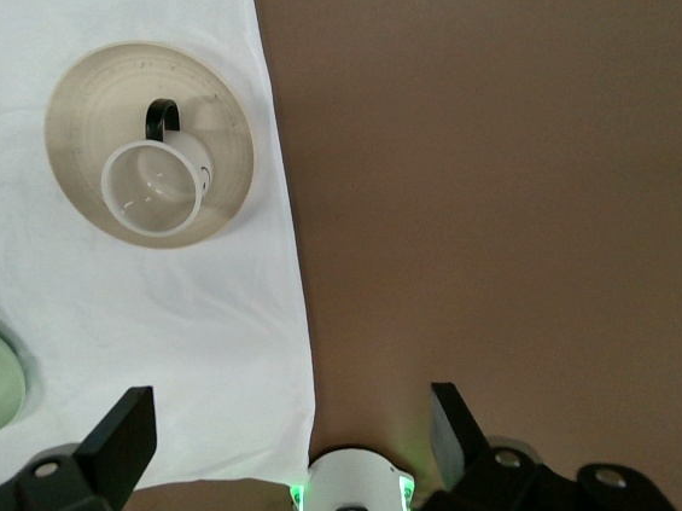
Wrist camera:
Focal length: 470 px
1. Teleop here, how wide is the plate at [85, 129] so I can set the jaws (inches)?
Around 8.9 inches across.
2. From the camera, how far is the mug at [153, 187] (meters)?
0.532 meters.
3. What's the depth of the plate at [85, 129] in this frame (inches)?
The plate at [85, 129] sits about 20.0 inches away.
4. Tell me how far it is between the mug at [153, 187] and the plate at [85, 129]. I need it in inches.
Roughly 3.7 inches.
